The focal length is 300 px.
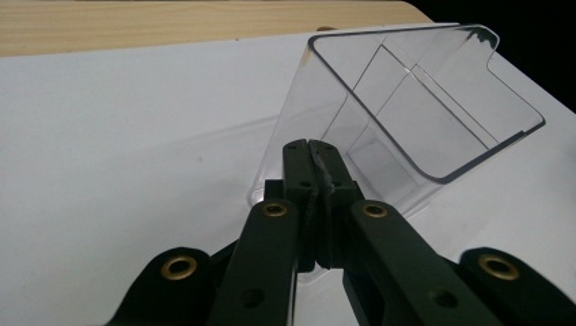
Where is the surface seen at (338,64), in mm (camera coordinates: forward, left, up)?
(118, -20, 39)

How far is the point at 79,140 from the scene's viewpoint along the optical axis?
160mm

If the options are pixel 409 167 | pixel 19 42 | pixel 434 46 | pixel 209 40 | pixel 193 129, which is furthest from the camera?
pixel 209 40

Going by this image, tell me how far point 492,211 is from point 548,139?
17.6 centimetres

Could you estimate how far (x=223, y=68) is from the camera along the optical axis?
229 millimetres

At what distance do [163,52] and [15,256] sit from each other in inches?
6.21

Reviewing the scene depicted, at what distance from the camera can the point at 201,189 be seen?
0.17 m

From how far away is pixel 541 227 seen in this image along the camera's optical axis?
23.5 centimetres

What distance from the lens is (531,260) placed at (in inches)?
8.28

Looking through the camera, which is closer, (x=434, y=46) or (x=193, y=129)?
(x=434, y=46)

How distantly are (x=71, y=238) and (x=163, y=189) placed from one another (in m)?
0.04

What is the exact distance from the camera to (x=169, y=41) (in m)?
0.26

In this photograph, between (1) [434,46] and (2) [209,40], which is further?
(2) [209,40]

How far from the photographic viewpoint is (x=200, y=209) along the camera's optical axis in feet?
0.52

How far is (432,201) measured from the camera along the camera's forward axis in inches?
8.42

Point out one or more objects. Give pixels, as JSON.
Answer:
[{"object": "clear divided organizer", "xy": [406, 102]}]

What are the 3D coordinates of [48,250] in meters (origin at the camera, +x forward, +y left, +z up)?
(0.127, 0.104, -0.038)

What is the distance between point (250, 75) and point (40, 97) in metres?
0.14
